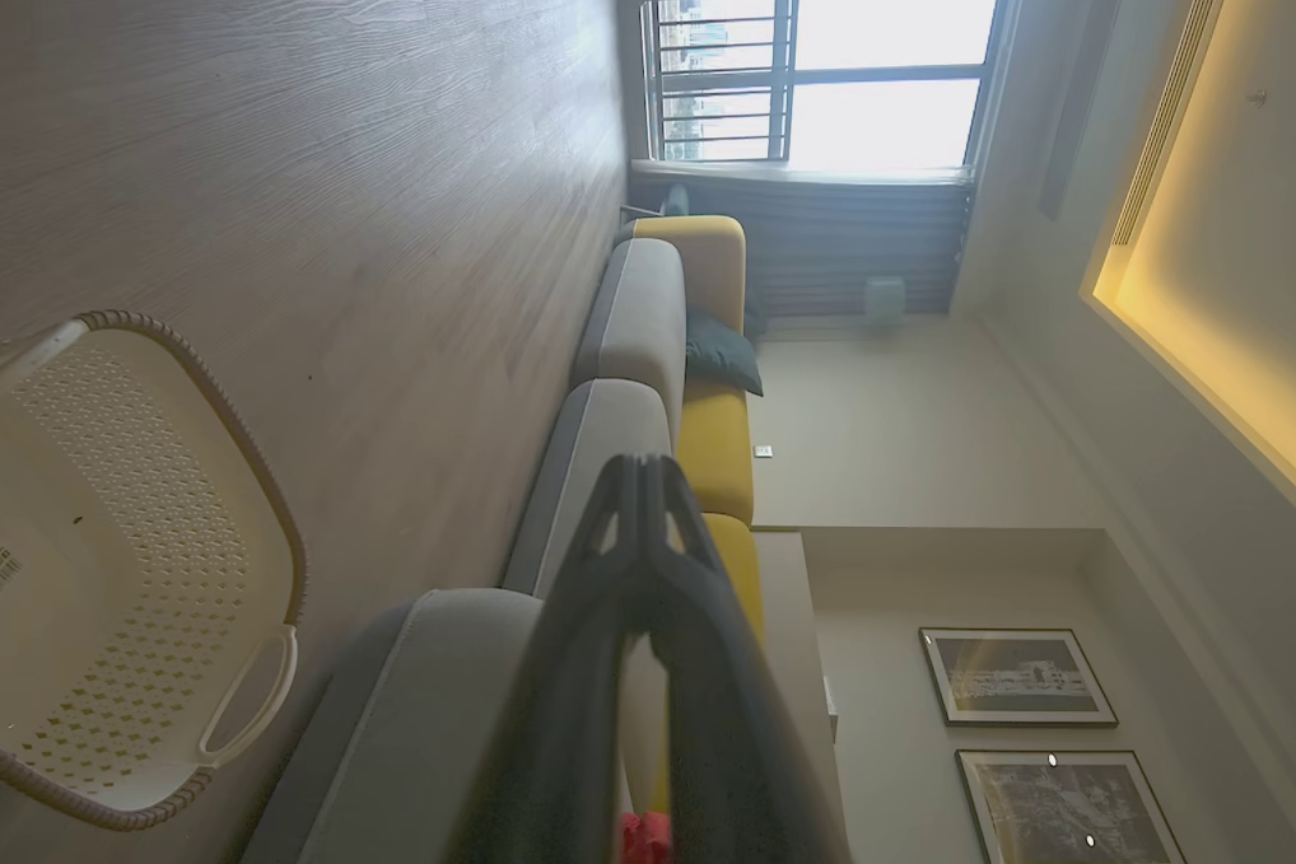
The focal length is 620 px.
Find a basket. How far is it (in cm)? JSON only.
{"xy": [78, 563], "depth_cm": 46.2}
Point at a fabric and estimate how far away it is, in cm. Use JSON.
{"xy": [717, 448], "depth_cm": 242.7}
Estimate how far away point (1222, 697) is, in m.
1.871
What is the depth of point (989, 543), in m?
2.509
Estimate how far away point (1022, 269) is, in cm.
350.5
